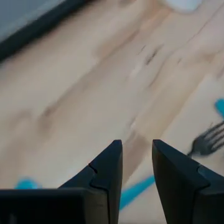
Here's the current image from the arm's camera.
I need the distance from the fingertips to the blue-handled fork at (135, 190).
13.0 centimetres away.
